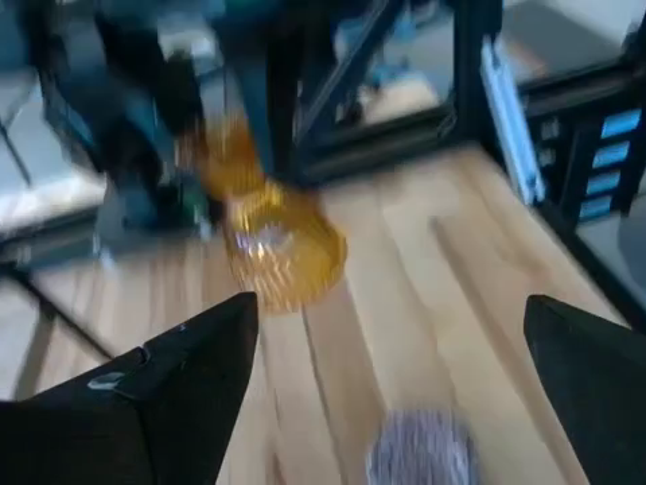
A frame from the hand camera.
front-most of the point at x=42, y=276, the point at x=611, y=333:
The point at x=611, y=333.
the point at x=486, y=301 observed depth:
33.8 cm.
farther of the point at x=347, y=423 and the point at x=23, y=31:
The point at x=347, y=423.
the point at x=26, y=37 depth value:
19.4 cm.
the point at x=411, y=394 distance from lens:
30.1 cm.
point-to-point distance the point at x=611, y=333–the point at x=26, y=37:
23.8 cm.
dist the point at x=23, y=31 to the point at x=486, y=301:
32.4 cm.
